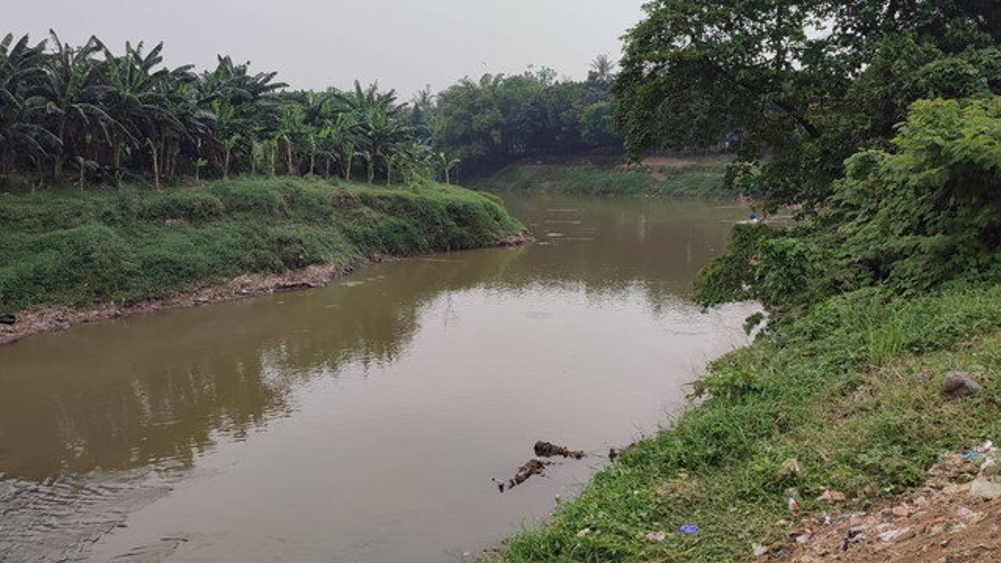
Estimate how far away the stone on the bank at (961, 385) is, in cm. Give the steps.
Endpoints: (940, 387), (981, 387)
True size ≈ 30.8 cm
Size in pixels = 981 − 940 = 41 px
Focal length ≈ 750 px
Depth = focal length × true size ÷ size in pixels = 750 × 30.8 ÷ 41 = 563.4 cm
